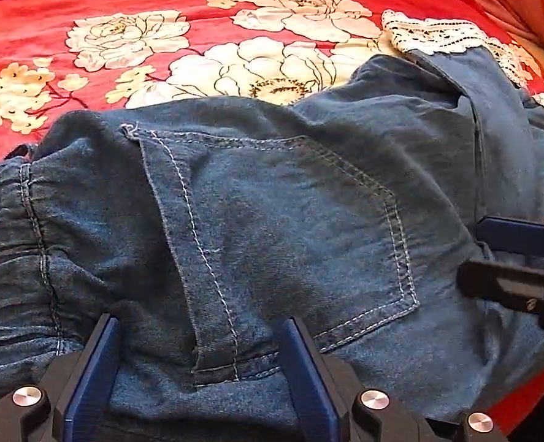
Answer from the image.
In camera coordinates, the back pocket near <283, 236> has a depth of 0.14 m.
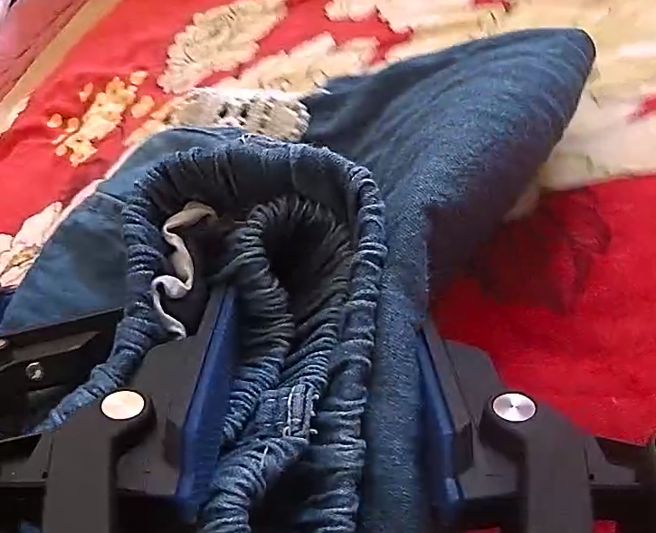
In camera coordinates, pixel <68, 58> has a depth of 0.52 m.
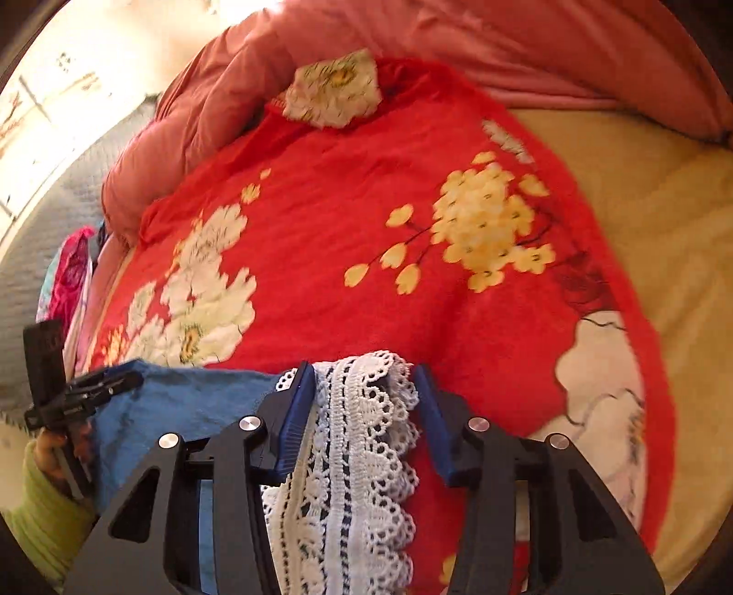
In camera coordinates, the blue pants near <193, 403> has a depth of 0.16 m.
